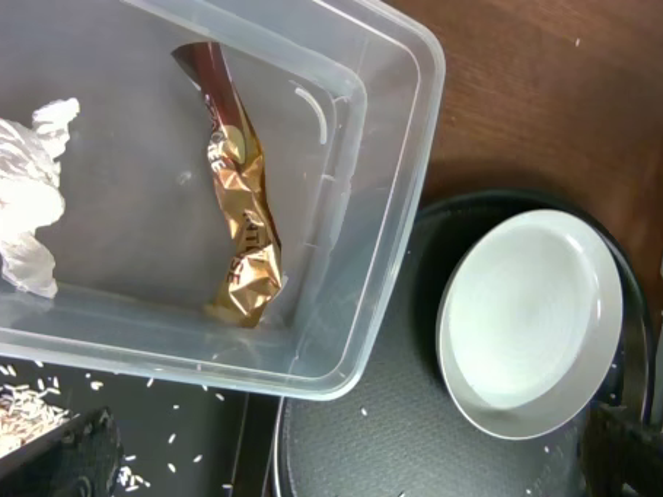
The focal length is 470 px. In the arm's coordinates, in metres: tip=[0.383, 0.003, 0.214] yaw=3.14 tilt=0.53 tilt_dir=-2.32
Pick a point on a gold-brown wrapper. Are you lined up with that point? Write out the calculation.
Gold-brown wrapper: at (251, 286)
Spot straight below the gripper: (227, 295)
Error right in the picture ≈ 0.013 m
Error up in the picture ≈ 0.006 m
Picture right, in the arm's axes = (cos(yaw), sin(yaw)) = (cos(3.14), sin(3.14)) = (-1.000, 0.002)
Picture up, in the arm's axes = (-sin(yaw), cos(yaw)) = (-0.002, -1.000)
Move = error right * picture right + error up * picture up = 0.013 * (-1.000, 0.002) + 0.006 * (-0.002, -1.000) = (-0.013, -0.006) m
New position = tip + move = (0.383, 0.003) + (-0.013, -0.006) = (0.370, -0.003) m
Distance to move = sqrt((-0.013)^2 + (-0.006)^2) = 0.014 m
Lined up (within 0.02 m)? 0.014 < 0.02, so yes
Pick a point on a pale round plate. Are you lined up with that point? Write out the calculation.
Pale round plate: at (529, 321)
Spot straight below the gripper: (227, 295)
Error right in the picture ≈ 0.251 m
Error up in the picture ≈ -0.038 m
Picture right, in the arm's axes = (cos(yaw), sin(yaw)) = (cos(3.14), sin(3.14)) = (-1.000, 0.002)
Picture up, in the arm's axes = (-sin(yaw), cos(yaw)) = (-0.002, -1.000)
Move = error right * picture right + error up * picture up = 0.251 * (-1.000, 0.002) + (-0.038) * (-0.002, -1.000) = (-0.251, 0.039) m
New position = tip + move = (0.383, 0.003) + (-0.251, 0.039) = (0.132, 0.042) m
Distance to move = sqrt((-0.251)^2 + 0.039^2) = 0.254 m
Lined up (within 0.02 m)? 0.254 >= 0.02, so no
